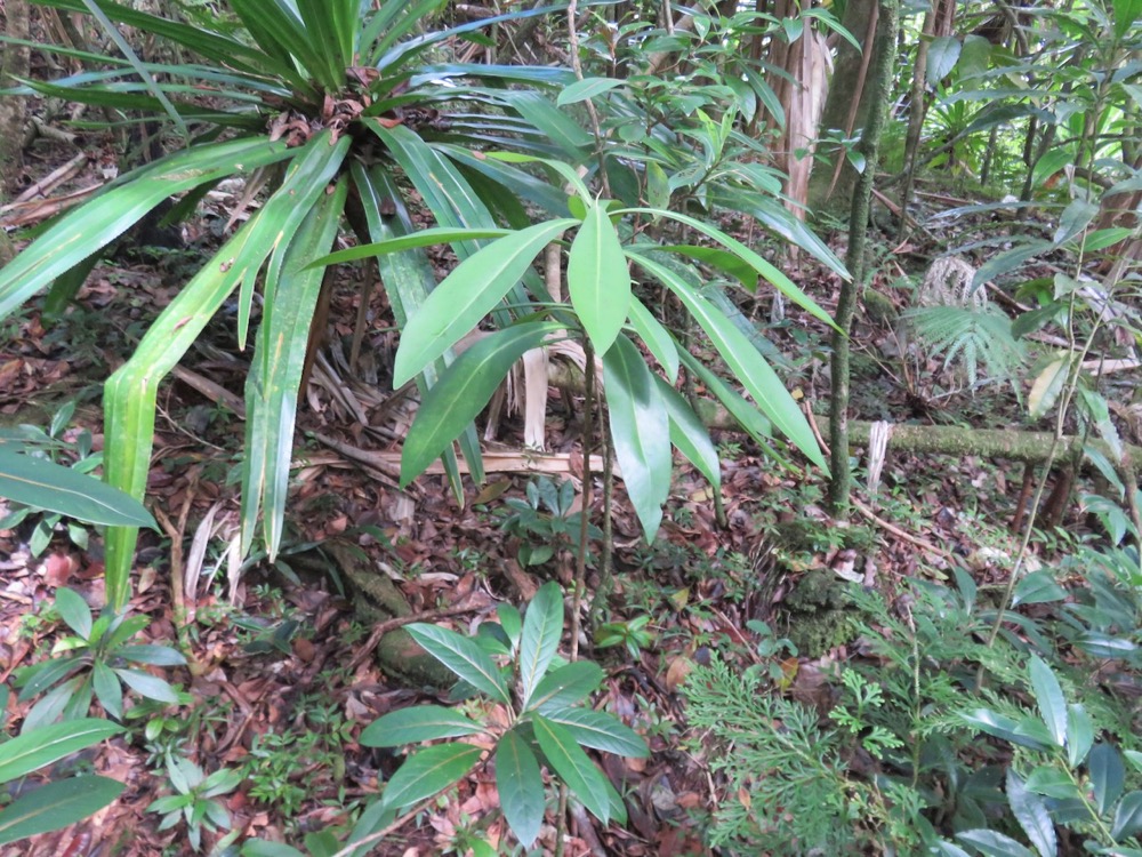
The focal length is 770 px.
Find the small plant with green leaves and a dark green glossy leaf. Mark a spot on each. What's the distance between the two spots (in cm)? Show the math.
Small plant with green leaves: at (530, 728), depth ≈ 100.1 cm
Dark green glossy leaf: at (520, 786), depth ≈ 91.2 cm
Offset across the image ≈ 3.5 cm
Depth offset = 100.1 − 91.2 = 8.9 cm
Distance = √(offset across the image² + depth offset²) = √(3.5² + 8.9²) = 9.6 cm
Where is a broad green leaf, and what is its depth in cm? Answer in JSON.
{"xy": [282, 368], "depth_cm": 123.0}
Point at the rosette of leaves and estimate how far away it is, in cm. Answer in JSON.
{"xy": [94, 665], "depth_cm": 125.7}
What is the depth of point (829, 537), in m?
1.718
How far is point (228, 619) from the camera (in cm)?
152.1
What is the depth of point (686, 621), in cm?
165.4
